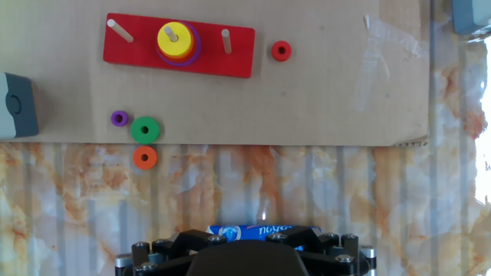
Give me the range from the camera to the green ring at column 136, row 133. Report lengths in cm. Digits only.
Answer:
42.4
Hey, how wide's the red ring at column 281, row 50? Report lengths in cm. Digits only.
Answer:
2.3
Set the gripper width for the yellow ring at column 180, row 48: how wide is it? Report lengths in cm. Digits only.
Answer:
3.8
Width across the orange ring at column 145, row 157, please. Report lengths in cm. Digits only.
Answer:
3.0
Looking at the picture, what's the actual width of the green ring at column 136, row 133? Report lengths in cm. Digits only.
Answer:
3.4
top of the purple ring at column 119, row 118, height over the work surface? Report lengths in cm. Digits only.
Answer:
1.6
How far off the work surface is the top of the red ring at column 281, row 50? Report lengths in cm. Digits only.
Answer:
1.7
